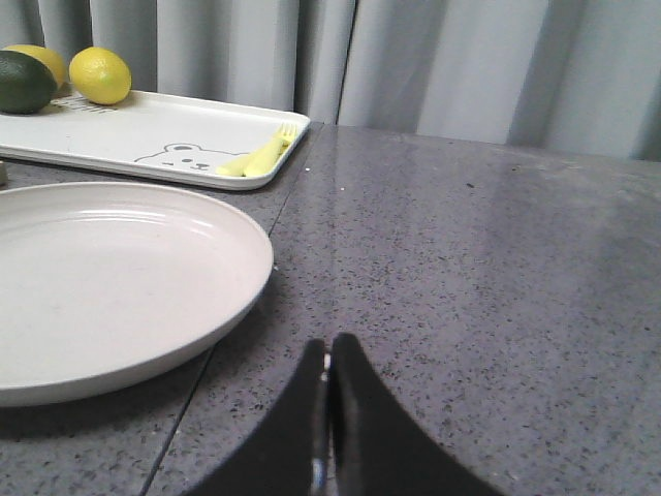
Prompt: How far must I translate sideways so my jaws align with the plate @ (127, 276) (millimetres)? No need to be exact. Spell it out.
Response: left by one hundred sixteen millimetres

